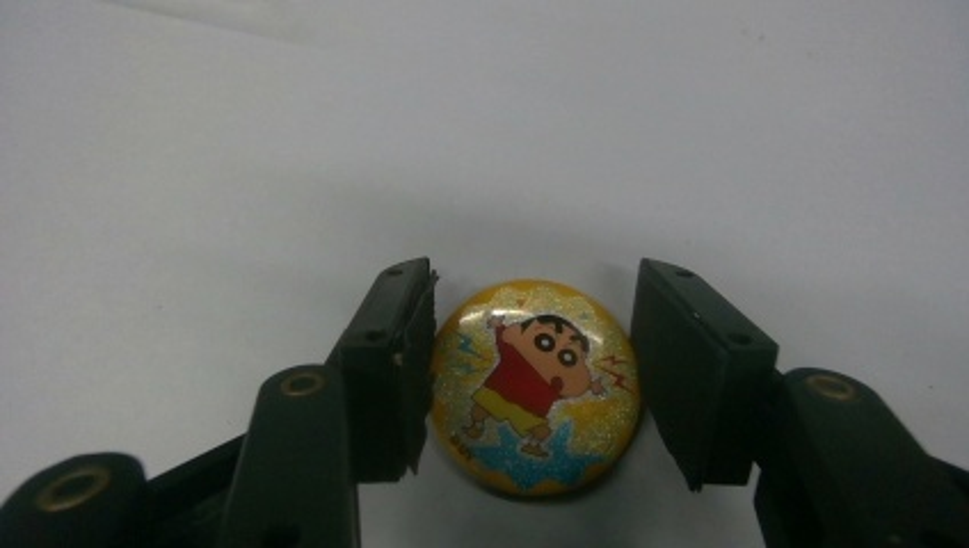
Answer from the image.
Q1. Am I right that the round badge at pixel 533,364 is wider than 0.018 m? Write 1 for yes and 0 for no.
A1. 1

